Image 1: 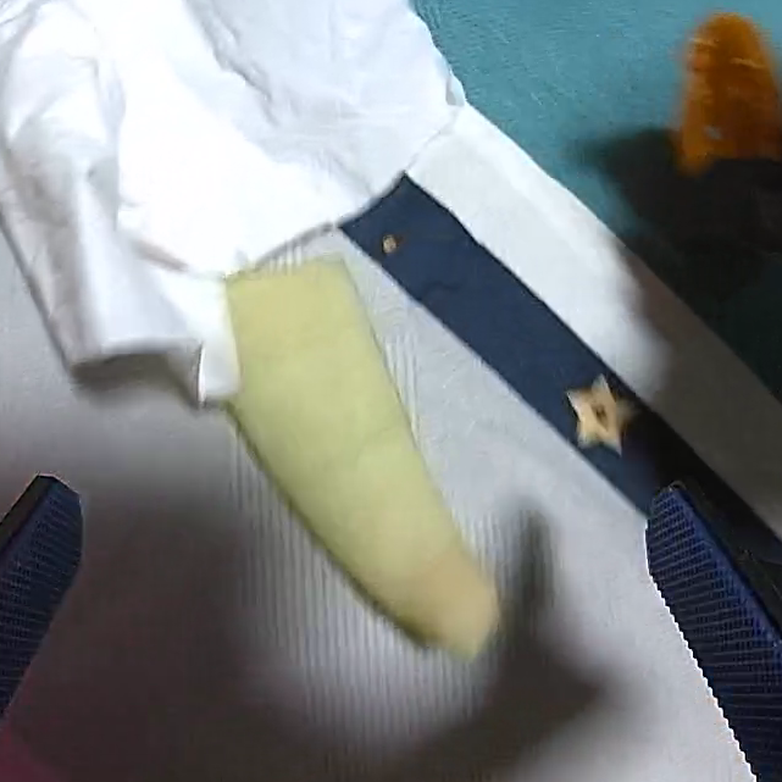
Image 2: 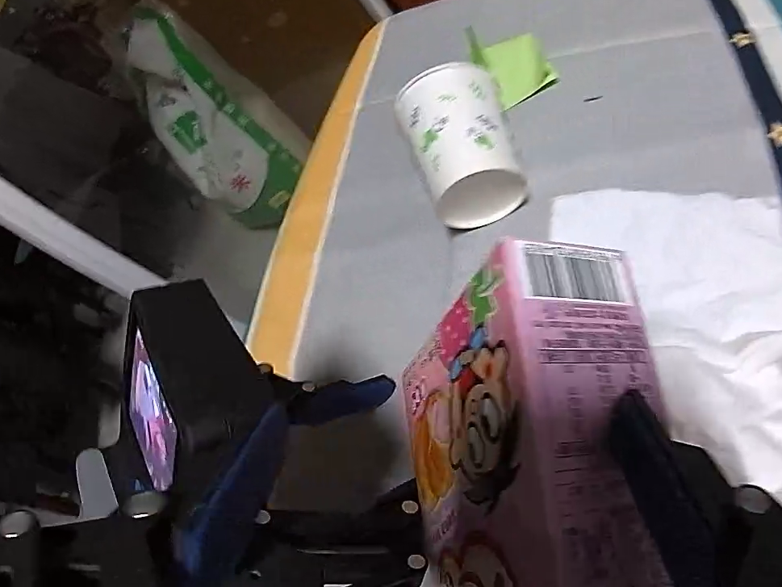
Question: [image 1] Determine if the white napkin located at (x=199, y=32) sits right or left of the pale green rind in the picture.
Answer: Left.

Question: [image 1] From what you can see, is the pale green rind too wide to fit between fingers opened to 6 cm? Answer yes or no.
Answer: No.

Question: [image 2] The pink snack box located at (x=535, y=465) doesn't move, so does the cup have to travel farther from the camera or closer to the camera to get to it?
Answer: Closer.

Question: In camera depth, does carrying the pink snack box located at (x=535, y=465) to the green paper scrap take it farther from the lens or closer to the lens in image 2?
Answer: Farther.

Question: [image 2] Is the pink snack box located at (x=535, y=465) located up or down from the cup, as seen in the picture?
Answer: Down.

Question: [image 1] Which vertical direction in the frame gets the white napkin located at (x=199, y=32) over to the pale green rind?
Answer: Down.

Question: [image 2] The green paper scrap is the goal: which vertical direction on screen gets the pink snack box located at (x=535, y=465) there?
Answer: Up.

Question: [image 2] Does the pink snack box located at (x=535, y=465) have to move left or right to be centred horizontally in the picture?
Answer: Left.

